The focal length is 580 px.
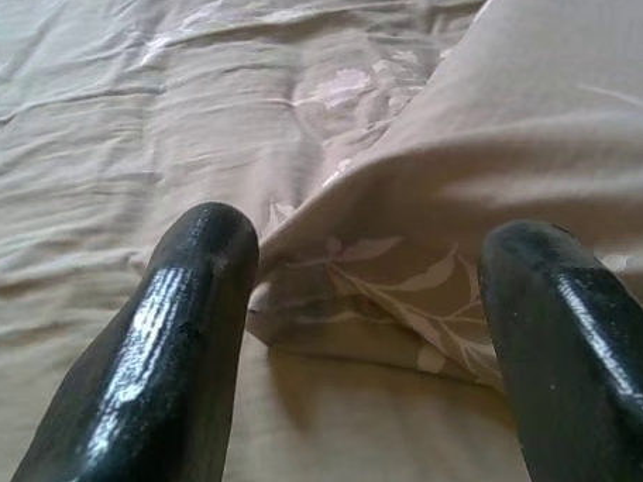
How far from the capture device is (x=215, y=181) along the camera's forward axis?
0.46 meters

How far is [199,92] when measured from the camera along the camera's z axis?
1.823ft

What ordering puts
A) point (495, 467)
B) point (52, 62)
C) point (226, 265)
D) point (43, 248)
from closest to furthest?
point (226, 265), point (495, 467), point (43, 248), point (52, 62)

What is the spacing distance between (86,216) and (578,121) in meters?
0.36

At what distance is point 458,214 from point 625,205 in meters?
0.08

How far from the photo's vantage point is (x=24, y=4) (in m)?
0.71

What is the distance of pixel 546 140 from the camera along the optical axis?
0.930 feet

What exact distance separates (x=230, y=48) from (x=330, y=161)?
223mm

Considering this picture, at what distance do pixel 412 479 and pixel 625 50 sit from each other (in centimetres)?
28.7

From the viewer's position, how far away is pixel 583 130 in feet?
0.93

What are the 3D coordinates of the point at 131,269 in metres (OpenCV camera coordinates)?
(-0.135, 0.020, 0.405)

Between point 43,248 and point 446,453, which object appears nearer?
point 446,453

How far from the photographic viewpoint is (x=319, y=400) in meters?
0.33

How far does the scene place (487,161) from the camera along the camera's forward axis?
0.29 m

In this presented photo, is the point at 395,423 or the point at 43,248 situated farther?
the point at 43,248

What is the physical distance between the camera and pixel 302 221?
12.54 inches

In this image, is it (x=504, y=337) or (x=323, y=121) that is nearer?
(x=504, y=337)

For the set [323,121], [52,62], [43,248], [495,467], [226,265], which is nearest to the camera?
[226,265]

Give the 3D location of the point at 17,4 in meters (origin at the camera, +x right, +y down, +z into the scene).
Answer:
(-0.391, -0.303, 0.713)

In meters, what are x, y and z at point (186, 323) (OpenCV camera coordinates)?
(-0.016, 0.010, 0.066)

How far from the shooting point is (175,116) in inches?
20.96

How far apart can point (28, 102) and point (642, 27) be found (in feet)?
1.79

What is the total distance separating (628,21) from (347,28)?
307mm
